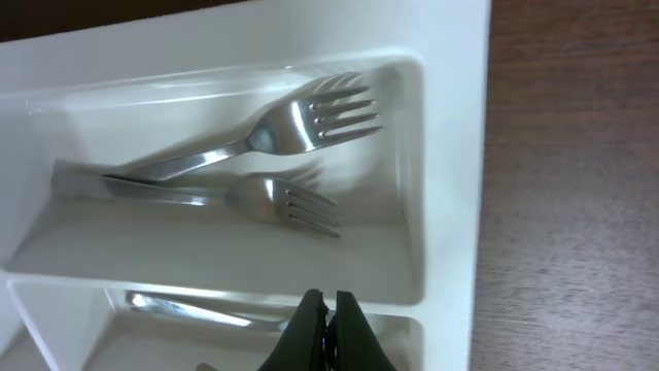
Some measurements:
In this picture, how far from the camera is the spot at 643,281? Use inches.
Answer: 6.1 in
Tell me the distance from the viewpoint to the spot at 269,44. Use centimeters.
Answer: 10.5 cm
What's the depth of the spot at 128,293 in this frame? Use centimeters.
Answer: 24.0 cm
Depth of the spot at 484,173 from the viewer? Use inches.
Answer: 6.0 in
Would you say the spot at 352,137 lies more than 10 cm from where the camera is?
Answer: yes
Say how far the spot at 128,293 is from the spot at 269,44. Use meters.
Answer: 0.222 m
